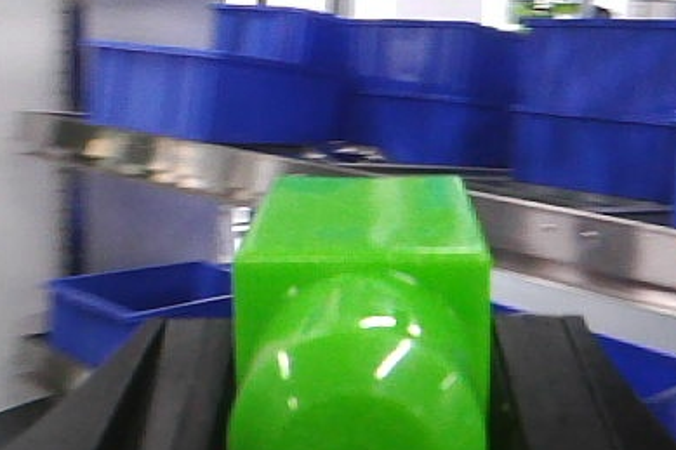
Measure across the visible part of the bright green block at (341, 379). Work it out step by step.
True size ≈ 2.8 cm
Edges: (235, 379), (489, 379)
Size in pixels = 489 - 235 = 254 px
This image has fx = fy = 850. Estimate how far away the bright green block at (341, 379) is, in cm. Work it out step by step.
Depth = focal length * true size / size in pixels = 850 * 2.8 / 254 = 9.4 cm
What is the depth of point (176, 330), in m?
0.115
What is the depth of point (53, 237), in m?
2.167
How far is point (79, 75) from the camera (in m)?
2.043
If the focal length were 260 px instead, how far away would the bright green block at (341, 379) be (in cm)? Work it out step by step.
Depth = focal length * true size / size in pixels = 260 * 2.8 / 254 = 2.9 cm
